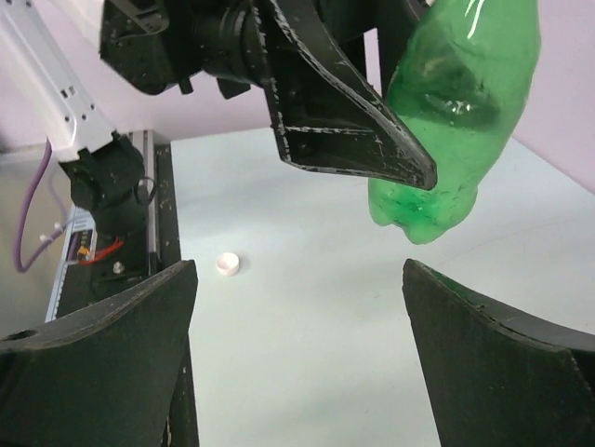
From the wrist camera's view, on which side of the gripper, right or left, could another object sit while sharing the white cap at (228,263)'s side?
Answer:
Left.
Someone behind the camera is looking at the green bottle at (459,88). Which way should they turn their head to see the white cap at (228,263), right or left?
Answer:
Left.
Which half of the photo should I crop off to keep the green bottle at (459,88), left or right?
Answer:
Left.
